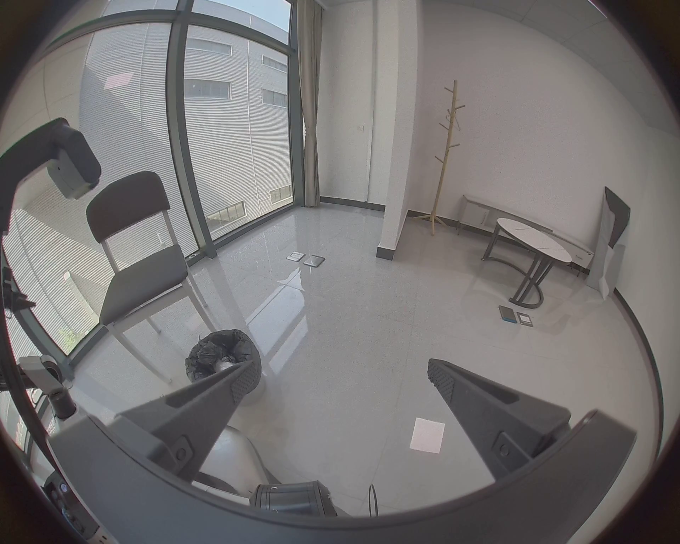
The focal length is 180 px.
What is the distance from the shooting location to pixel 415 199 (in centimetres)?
214.3

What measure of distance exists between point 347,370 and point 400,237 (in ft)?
4.618

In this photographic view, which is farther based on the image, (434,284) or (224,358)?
(434,284)

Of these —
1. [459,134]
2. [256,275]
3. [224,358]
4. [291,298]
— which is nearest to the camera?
[224,358]

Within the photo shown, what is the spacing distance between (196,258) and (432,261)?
6.545 feet

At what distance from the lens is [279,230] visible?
1821 millimetres

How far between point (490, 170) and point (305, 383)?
2.588 meters

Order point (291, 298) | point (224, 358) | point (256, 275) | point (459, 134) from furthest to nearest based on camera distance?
1. point (459, 134)
2. point (256, 275)
3. point (291, 298)
4. point (224, 358)

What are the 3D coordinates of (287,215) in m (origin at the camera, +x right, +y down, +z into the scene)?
(-0.664, -0.713, 2.199)

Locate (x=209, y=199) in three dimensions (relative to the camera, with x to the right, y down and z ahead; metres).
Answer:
(-1.149, -0.636, 1.341)

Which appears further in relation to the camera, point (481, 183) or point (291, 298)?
point (481, 183)

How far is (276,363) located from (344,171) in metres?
2.419

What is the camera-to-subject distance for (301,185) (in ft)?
7.592

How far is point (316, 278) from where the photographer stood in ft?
3.951

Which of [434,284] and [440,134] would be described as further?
[440,134]

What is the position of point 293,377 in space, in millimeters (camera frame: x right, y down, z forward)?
(-195, 437, 683)

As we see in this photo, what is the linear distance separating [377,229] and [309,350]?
4.801ft

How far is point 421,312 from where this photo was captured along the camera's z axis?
980mm

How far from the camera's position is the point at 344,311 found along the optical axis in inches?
38.86

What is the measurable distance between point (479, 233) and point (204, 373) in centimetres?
277.4

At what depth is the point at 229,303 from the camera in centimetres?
99.3

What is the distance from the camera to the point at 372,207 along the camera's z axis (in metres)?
2.432

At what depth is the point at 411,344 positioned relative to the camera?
2.690ft
